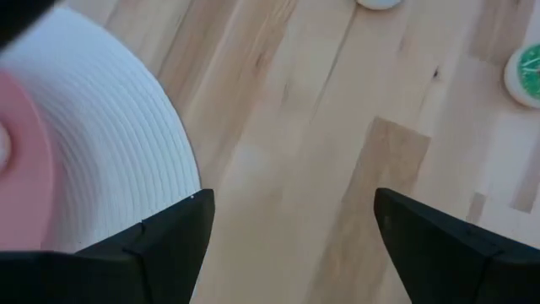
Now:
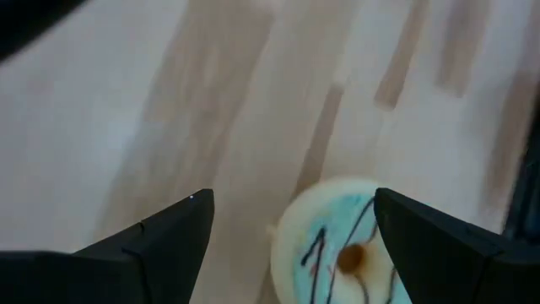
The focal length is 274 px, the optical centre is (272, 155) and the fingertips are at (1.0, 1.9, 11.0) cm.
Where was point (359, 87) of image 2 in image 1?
[498, 195]
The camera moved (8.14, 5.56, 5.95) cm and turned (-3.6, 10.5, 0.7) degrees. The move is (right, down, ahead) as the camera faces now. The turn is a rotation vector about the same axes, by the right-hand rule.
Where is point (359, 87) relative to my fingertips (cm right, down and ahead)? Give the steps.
In image 1: (498, 195)
Lens distortion: small
With the camera's turn undone = (498, 195) rotated by (3.6, -10.5, -0.7) degrees = (423, 172)
Disparity in y = 172 - 87 = 85 px
Pixels from centre = 172 - 155 = 17 px
Depth = (focal length * move down - pixels from centre * move ahead) / disparity = (274 * 5.56 - 17 * 5.95) / 85 = (1523.44 - 101.15) / 85 = 1422.29 / 85 = 16.7 cm
Right of the camera = (x - centre x) * depth / focal length = (359 - 272) * 16.7 / 274 = 5.3 cm
Down from the camera = (y - centre y) * depth / focal length = (87 - 155) * 16.7 / 274 = -4.1 cm
Offset = (right, down, depth) - fingertips = (5.3, -4.1, 16.7) - (1.0, 1.9, 11.0) = (4.3, -6.0, 5.7) cm
Between the fingers? no
